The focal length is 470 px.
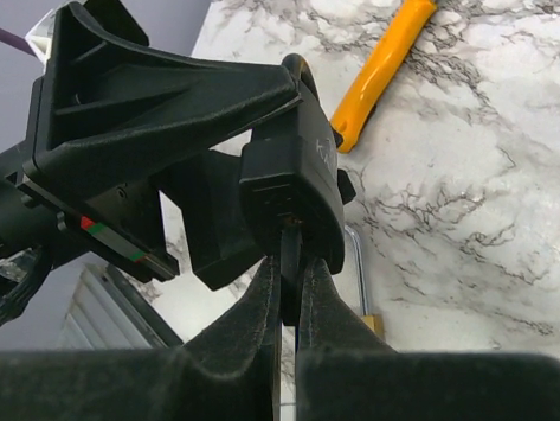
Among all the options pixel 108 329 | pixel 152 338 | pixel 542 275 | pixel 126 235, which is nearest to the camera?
pixel 126 235

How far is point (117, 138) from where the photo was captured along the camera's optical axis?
14.6 cm

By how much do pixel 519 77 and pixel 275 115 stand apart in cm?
19.8

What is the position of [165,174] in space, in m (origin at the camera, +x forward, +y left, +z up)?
(0.233, 0.056, 0.017)

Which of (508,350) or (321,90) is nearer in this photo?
(508,350)

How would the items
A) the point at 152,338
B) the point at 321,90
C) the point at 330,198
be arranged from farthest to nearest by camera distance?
the point at 152,338 → the point at 321,90 → the point at 330,198

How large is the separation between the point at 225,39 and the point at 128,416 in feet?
1.680

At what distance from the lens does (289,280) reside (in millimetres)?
122

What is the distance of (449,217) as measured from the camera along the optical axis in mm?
286

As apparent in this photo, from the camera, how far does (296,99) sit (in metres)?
0.147

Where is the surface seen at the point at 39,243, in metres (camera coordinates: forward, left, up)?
(0.200, 0.099, -0.014)

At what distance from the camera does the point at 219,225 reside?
0.691 ft

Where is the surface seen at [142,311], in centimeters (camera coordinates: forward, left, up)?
(51.5, 14.8, -10.9)

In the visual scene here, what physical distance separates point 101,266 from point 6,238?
434 mm

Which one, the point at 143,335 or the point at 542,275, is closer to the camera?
the point at 542,275

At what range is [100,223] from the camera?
17.1cm

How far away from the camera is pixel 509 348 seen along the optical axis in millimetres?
246

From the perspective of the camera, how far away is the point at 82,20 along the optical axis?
0.193 metres

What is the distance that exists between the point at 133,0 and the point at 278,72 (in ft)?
1.519

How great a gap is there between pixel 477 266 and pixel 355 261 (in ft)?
0.284

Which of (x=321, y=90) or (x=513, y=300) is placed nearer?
(x=513, y=300)

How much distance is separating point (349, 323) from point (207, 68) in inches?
4.30

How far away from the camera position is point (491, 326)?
256 mm
